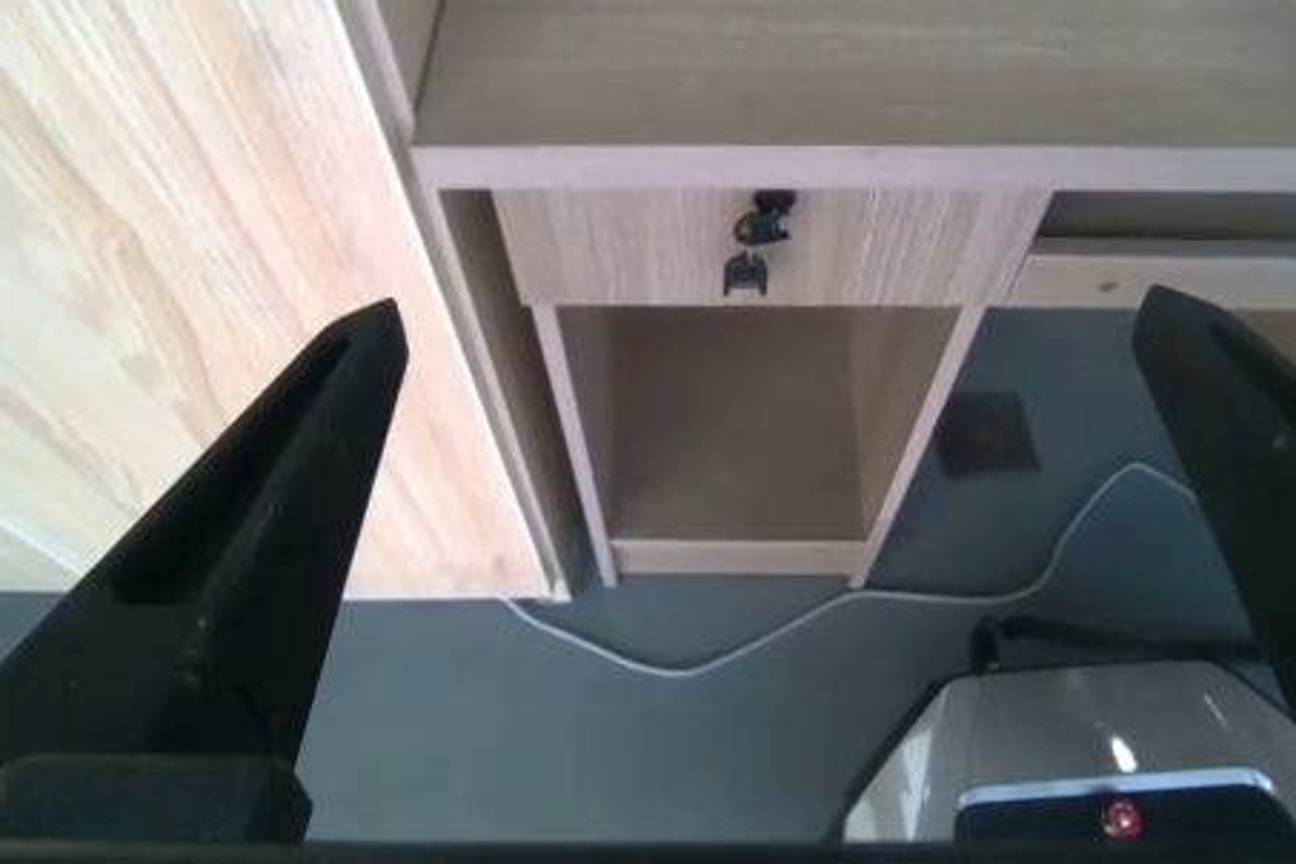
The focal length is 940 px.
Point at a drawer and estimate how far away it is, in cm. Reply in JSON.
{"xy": [605, 247], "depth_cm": 51.7}
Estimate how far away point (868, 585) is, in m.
1.044
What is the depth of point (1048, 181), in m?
0.449
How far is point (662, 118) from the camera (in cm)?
44.5
